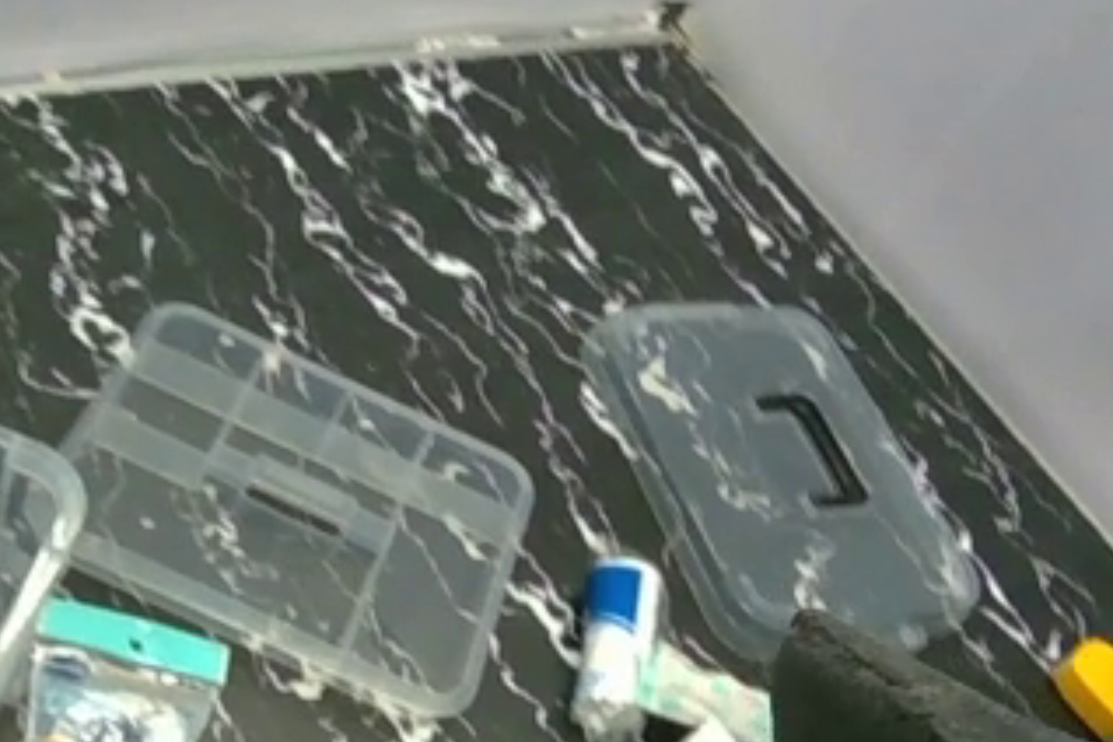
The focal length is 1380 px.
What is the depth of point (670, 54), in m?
1.018
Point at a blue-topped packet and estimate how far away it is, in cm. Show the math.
Position in the image: (127, 691)
Edges: (24, 713), (197, 740)
Span in pixels = √((197 − 24)² + (740 − 713)²) = 175 px
Real span ≈ 6.8 cm
Distance = focal length × real span ÷ span in pixels = 1380 × 6.8 ÷ 175 = 53.6 cm
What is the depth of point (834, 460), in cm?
77.3
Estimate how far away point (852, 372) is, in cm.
83.9
